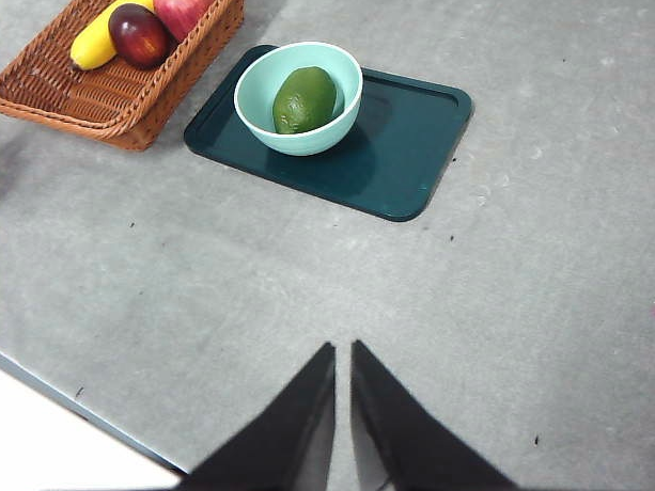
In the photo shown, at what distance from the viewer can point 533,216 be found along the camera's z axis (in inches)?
15.91

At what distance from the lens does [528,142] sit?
0.442m

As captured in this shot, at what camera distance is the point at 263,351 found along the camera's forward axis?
0.383m

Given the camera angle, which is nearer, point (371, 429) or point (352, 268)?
point (371, 429)

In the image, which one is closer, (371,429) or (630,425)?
(371,429)

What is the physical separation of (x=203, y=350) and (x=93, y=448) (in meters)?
0.104

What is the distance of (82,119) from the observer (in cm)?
53.9

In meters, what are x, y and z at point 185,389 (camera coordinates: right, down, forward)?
(-0.110, 0.111, 0.378)

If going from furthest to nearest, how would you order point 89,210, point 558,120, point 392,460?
point 89,210 → point 558,120 → point 392,460

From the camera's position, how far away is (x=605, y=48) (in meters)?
0.483

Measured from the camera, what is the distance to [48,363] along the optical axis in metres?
0.407

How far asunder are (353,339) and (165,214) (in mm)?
223

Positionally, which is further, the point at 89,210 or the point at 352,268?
the point at 89,210

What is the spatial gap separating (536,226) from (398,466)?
1.218 feet

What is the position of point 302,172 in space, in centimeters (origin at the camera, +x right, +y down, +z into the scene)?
(-2.3, -7.0, 46.0)

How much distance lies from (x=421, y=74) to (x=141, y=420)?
41.6 cm

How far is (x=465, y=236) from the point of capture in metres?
0.405

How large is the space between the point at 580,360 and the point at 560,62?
308 mm

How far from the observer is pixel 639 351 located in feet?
1.113

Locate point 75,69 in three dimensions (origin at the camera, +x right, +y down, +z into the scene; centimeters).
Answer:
(-29.1, -20.3, 56.6)

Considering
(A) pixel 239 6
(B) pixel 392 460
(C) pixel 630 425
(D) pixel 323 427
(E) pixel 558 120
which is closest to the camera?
(B) pixel 392 460

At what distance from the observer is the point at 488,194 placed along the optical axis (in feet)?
1.381

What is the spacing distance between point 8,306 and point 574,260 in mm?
487
